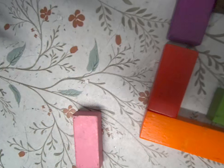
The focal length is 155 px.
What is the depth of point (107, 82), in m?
0.170
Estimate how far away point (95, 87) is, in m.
0.173
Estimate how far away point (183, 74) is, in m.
0.142
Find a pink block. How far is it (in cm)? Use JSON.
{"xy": [88, 140], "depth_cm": 16.9}
